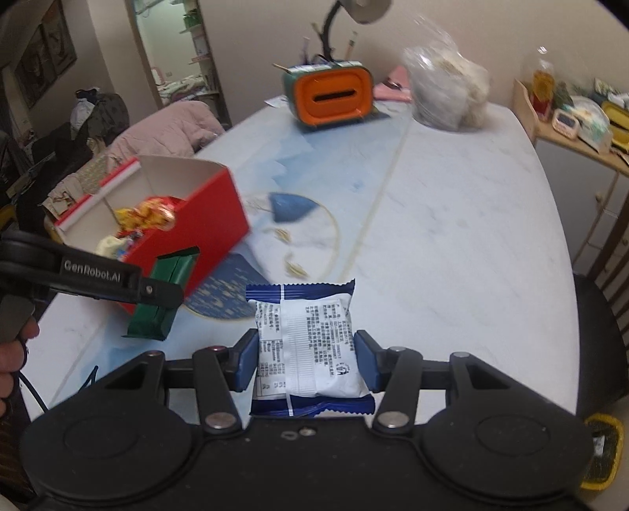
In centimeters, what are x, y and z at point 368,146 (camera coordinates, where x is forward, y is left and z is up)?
(54.1, -12.0, 24.2)

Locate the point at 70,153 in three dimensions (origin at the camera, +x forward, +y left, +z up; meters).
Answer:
(1.410, 1.647, 0.794)

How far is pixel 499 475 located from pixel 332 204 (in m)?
0.42

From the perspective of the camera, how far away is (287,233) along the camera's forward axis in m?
0.40

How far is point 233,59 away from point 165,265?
123.9 cm

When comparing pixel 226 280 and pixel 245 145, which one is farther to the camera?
pixel 245 145

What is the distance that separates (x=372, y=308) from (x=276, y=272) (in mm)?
125

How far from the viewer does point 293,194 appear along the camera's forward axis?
462mm

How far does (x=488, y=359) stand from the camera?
0.24 metres

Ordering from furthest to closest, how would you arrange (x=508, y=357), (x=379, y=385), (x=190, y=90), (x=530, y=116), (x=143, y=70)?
(x=190, y=90), (x=143, y=70), (x=530, y=116), (x=508, y=357), (x=379, y=385)

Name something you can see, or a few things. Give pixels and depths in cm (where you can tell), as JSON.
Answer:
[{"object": "marble table", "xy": [452, 244], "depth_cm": 34.3}, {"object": "pink jacket", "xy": [165, 130], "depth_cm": 98.9}, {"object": "clear bag", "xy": [448, 94]}, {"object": "red box", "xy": [205, 220], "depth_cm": 33.5}]

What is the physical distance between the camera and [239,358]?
104mm

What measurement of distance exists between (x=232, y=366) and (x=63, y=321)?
45.7 centimetres

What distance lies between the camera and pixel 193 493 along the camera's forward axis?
0.04m

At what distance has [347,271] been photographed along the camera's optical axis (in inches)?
13.40

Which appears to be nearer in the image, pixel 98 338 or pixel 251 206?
pixel 98 338

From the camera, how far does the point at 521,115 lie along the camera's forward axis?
58.2 centimetres

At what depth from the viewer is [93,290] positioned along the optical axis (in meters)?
0.12
